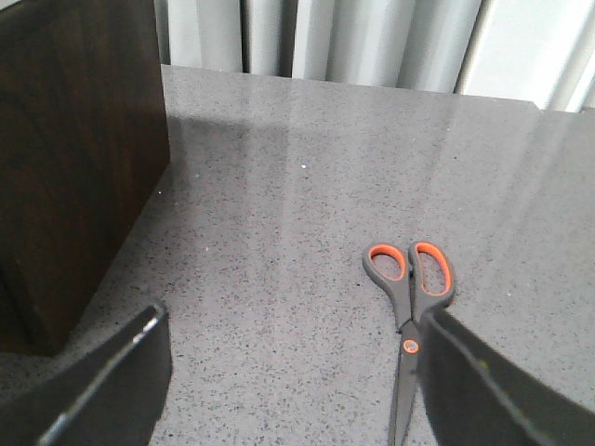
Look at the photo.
Determine whether the scissors at (412, 299) is positioned to the right of the gripper in the frame. (Y/N)
Y
Along the direction of approach, how far does the scissors at (412, 299) lie ahead of the tips? Tell me briefly.
Still 22.1 cm.
